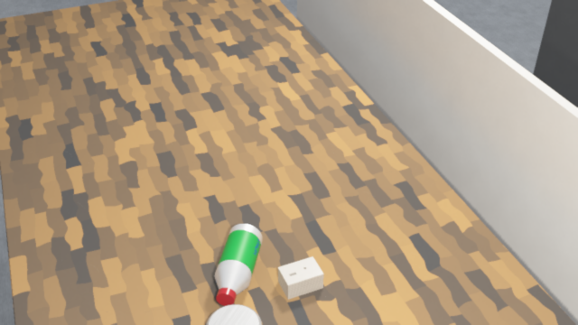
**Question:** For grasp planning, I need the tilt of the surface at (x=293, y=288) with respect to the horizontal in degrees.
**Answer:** 89 deg

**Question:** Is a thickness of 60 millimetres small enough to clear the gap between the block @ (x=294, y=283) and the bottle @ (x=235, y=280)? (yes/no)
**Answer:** no

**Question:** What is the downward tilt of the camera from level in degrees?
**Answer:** 38 deg

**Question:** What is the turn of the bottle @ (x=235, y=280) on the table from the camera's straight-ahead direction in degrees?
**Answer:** 10 deg

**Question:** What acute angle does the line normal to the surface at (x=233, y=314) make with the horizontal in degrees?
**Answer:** 90 deg

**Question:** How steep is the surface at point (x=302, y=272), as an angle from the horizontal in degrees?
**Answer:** 1 deg

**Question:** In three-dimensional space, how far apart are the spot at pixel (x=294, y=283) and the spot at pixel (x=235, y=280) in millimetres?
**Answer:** 97 millimetres

